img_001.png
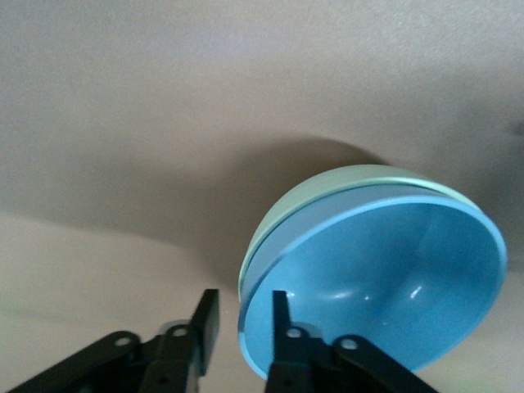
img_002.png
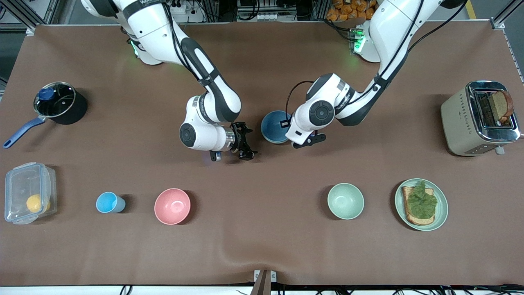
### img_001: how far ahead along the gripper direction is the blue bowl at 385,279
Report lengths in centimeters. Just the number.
4.7

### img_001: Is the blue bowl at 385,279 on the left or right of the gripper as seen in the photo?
right

